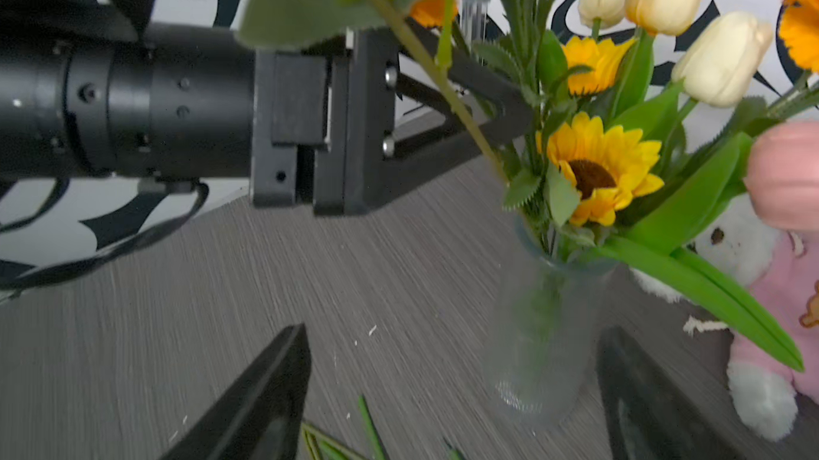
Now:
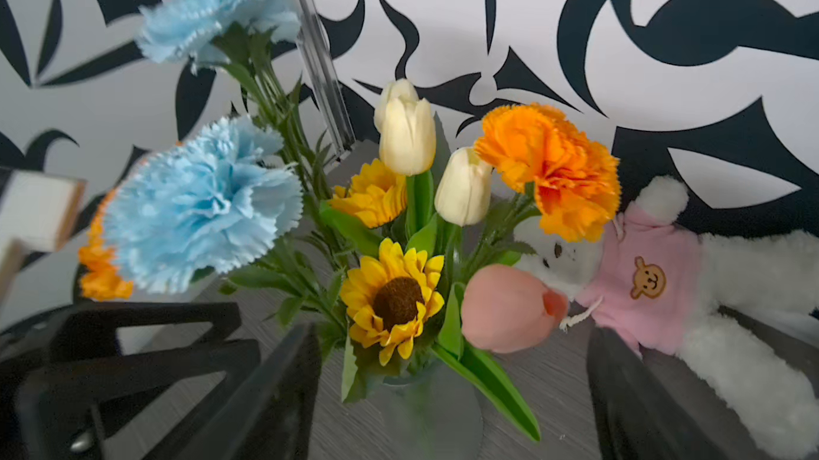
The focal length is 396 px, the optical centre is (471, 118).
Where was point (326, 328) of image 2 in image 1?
[515, 156]
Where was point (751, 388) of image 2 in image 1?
out of view
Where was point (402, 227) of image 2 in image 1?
[606, 104]
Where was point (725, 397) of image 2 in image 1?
out of view
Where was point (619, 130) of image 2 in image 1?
out of view
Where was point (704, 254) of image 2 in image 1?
out of view
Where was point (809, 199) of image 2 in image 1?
out of view
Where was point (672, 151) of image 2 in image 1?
out of view
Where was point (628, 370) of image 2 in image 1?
on the gripper
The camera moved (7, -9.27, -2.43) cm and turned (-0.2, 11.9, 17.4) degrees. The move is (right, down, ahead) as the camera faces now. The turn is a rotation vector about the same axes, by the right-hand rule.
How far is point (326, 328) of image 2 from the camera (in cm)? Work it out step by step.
Same point in image 1: (515, 156)
Lens distortion: small, but non-square pixels can throw off triangulation
Depth by eye ~ 22.2 cm
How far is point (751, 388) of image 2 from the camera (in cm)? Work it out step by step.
Same point in image 1: out of view, so can't triangulate
Depth by eye ~ 34.3 cm
